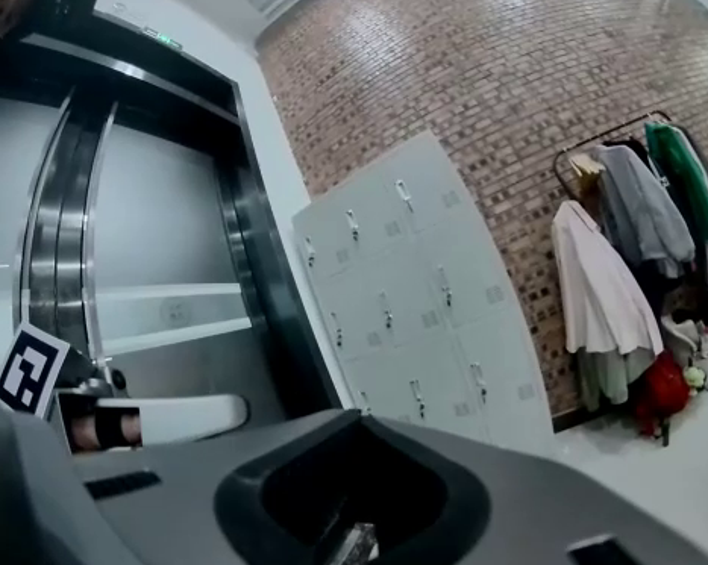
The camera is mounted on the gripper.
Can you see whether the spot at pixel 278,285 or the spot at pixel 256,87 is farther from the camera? The spot at pixel 256,87
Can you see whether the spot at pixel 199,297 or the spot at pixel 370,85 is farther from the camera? The spot at pixel 370,85
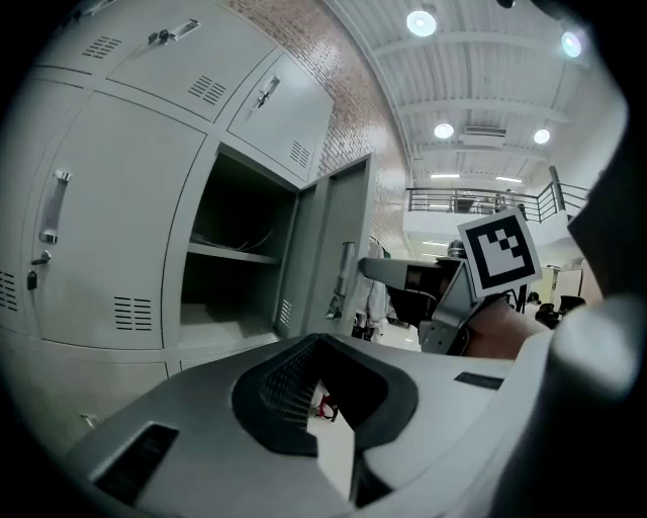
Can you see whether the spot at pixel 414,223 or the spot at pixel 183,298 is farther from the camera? The spot at pixel 414,223
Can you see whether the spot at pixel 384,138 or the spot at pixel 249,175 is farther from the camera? The spot at pixel 384,138
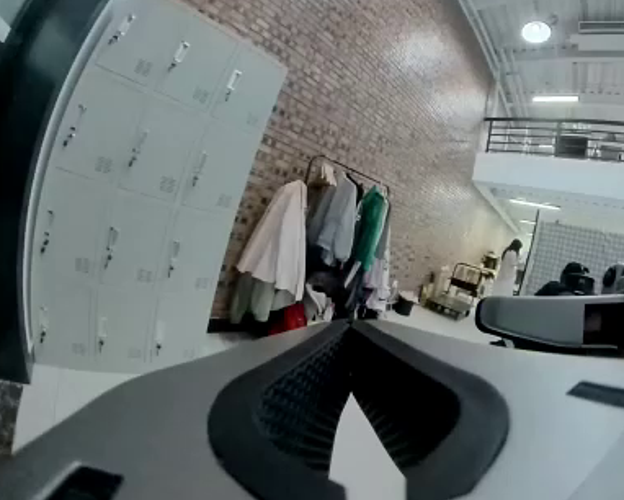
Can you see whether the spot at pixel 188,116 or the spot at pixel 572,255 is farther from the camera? The spot at pixel 572,255
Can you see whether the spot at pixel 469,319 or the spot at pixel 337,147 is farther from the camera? The spot at pixel 469,319
